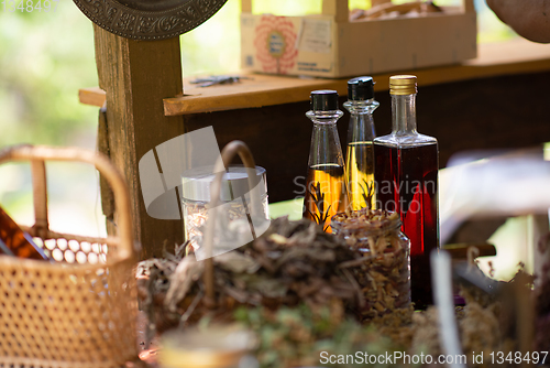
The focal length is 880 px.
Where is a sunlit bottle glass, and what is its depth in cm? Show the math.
Position in the image: (325, 162)
Edge pixels: (325, 90), (325, 230)
Span in the image = 230 - 90 = 140 px
Physical span ≈ 17.6 cm
Depth = focal length * physical span / span in the image = 880 * 17.6 / 140 = 110.6 cm
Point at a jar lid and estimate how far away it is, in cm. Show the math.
Position in the image: (228, 184)
Edge pixels: (183, 185), (265, 180)
Span in the image = sqrt((265 - 183)^2 + (185 - 180)^2) = 82 px
Physical span ≈ 10.1 cm
Depth = focal length * physical span / span in the image = 880 * 10.1 / 82 = 108.4 cm
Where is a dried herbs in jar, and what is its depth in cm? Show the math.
Position in the image: (377, 258)
Edge pixels: (362, 209), (394, 309)
Span in the image = sqrt((394 - 362)^2 + (309 - 209)^2) = 105 px
Physical span ≈ 11.9 cm
Depth = focal length * physical span / span in the image = 880 * 11.9 / 105 = 99.7 cm
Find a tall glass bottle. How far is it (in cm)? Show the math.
Position in the image: (409, 183)
Edge pixels: (398, 75), (425, 306)
Span in the image = sqrt((425 - 398)^2 + (306 - 75)^2) = 233 px
Physical span ≈ 28.5 cm
Depth = focal length * physical span / span in the image = 880 * 28.5 / 233 = 107.6 cm
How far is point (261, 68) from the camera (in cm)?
142.9
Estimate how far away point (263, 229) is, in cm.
97.2
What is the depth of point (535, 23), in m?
1.26
